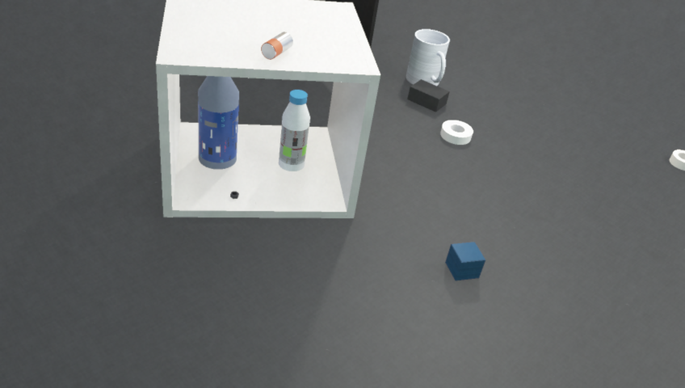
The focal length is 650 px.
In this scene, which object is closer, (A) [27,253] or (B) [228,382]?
(B) [228,382]

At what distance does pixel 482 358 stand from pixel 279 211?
40.6 cm

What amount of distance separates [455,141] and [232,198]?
50.9 centimetres

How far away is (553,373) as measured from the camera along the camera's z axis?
0.92 m

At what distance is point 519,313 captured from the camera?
100.3cm

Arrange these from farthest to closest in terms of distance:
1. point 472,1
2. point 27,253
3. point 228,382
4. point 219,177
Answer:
point 472,1, point 219,177, point 27,253, point 228,382

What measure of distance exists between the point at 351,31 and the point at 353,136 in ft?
0.57

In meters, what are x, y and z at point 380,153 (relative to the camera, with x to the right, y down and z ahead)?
(0.075, -0.080, 1.298)

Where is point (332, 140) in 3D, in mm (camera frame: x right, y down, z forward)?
(-20, -105, 1264)

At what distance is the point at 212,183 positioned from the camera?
44.47 inches

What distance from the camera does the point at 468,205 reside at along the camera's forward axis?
1202mm

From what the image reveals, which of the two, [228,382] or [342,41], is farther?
[342,41]

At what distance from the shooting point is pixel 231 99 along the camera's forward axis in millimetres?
1088

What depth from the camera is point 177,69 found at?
2.976 feet

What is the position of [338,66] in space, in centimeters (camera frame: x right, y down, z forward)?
(-0.5, -18.9, 96.4)

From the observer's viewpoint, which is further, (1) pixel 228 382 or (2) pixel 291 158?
(2) pixel 291 158

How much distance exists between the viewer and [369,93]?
976mm

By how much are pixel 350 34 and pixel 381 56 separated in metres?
0.60

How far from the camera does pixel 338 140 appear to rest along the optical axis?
3.956 feet

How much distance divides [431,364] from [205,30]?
0.60 meters

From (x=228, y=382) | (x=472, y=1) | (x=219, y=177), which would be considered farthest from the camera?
(x=472, y=1)

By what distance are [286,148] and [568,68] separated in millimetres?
949

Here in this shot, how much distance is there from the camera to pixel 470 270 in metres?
1.03
